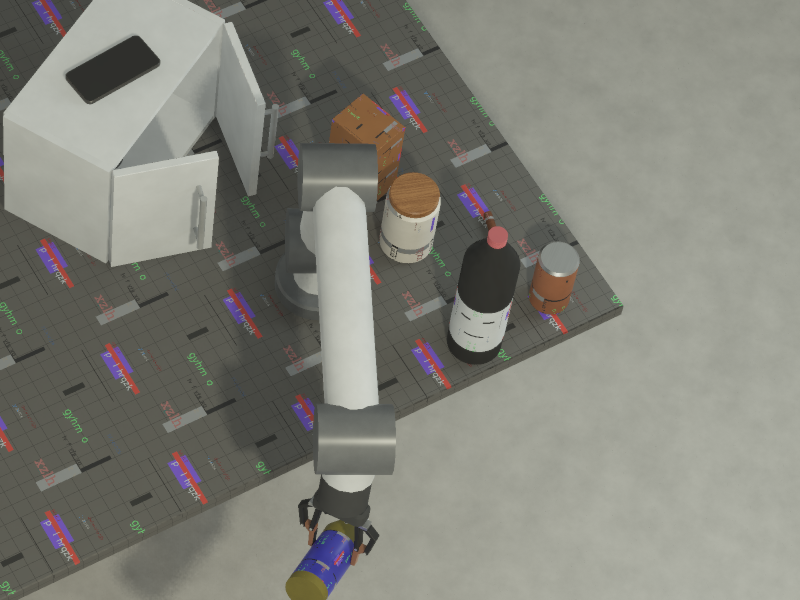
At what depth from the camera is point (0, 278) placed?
16.357 ft

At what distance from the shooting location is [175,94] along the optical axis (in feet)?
17.021

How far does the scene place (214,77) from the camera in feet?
16.700

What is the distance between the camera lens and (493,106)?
6.140m

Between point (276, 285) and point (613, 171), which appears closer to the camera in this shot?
point (276, 285)

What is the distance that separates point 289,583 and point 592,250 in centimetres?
154.4

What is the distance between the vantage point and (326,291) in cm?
457.4

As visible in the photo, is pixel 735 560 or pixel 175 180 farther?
pixel 735 560

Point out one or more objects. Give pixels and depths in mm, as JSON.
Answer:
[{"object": "bottle", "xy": [323, 563], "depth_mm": 4632}, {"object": "phone", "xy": [112, 69], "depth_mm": 4892}]

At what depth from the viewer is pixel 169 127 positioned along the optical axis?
5154 mm

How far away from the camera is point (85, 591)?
5.507 m

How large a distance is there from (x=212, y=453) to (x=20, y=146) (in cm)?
56.0

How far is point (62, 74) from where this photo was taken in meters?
4.888

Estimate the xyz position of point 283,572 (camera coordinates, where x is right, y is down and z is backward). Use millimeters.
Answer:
(-206, 481, -5563)

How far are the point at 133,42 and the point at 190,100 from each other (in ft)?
0.904

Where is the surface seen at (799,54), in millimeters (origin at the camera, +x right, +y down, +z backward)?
(796, -489, -6280)

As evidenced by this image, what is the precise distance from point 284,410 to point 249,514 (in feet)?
2.441

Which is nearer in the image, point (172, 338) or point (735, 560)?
point (172, 338)
